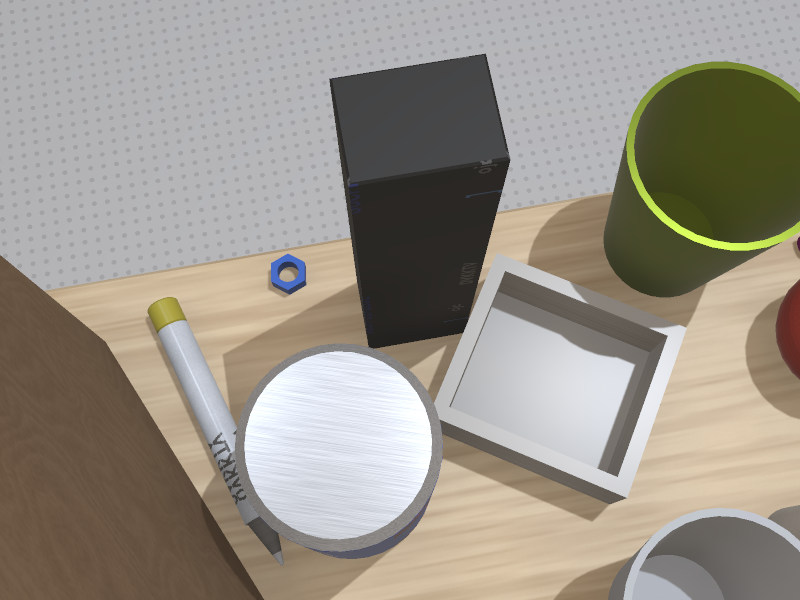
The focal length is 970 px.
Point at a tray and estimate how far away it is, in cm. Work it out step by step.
Pixel: (558, 379)
Edges: (460, 341), (654, 418)
Size in pixels = sqrt((654 - 460)^2 + (418 - 341)^2) = 209 px
True size ≈ 9.0 cm
Depth = focal length * true size / size in pixels = 970 * 9.0 / 209 = 41.8 cm
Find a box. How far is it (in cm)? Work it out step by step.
Pixel: (420, 191)
Edges: (348, 212), (501, 191)
Size in pixels = sqrt((501 - 348)^2 + (212 - 191)^2) = 154 px
True size ≈ 4.7 cm
Depth = focal length * true size / size in pixels = 970 * 4.7 / 154 = 29.6 cm
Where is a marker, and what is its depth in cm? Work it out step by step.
Pixel: (208, 408)
Edges: (160, 299), (281, 565)
Size in pixels = sqrt((281 - 160)^2 + (565 - 299)^2) = 292 px
True size ≈ 13.4 cm
Depth = focal length * true size / size in pixels = 970 * 13.4 / 292 = 44.5 cm
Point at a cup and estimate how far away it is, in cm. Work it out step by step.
Pixel: (704, 177)
Edges: (701, 63), (701, 285)
Size in pixels = 285 - 63 = 222 px
True size ≈ 9.8 cm
Depth = focal length * true size / size in pixels = 970 * 9.8 / 222 = 42.8 cm
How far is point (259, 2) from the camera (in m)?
1.214
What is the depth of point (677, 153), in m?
0.448
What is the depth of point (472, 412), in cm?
45.1
